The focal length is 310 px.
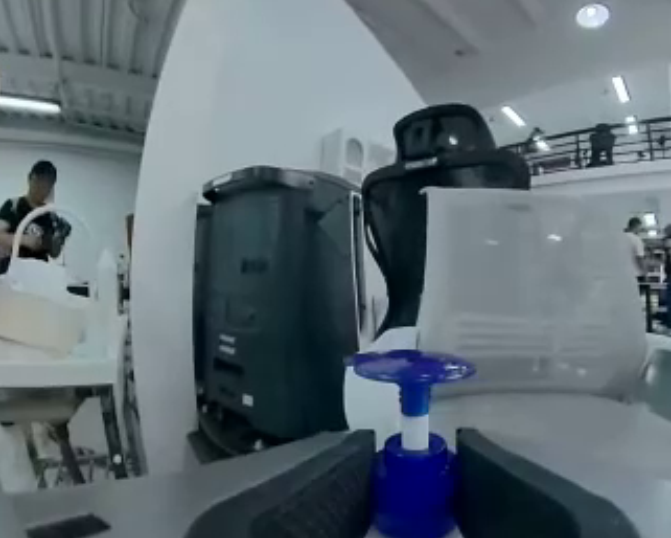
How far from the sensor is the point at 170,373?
50.55 inches

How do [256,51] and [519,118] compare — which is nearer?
[256,51]

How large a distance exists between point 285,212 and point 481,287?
27.98 inches

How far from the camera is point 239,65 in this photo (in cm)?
214.6

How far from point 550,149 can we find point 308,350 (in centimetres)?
610.3

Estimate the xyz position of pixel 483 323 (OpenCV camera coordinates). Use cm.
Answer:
(27.2, 10.3, 53.8)

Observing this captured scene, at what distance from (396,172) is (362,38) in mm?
2928

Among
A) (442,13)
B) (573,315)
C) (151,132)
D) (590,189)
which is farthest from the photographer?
(442,13)

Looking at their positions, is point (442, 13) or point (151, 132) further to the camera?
point (442, 13)

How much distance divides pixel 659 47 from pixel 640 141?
176.9 centimetres

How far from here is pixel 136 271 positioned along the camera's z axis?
123.8cm

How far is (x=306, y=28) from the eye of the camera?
8.163 ft

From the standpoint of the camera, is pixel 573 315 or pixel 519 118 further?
pixel 519 118

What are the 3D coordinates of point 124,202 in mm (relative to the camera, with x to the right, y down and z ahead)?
(-2643, -814, 3733)

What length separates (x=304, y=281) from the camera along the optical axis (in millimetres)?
1072

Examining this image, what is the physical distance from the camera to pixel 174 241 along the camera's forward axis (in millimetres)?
1302

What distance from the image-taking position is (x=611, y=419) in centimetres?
36.7

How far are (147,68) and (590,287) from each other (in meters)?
3.878

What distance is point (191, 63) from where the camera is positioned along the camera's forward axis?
1.258 metres

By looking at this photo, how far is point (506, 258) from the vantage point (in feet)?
1.880

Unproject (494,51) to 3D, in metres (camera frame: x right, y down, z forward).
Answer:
(2.982, -4.495, 5.134)

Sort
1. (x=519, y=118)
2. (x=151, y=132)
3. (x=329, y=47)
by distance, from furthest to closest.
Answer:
(x=519, y=118), (x=329, y=47), (x=151, y=132)

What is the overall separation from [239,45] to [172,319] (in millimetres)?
2025
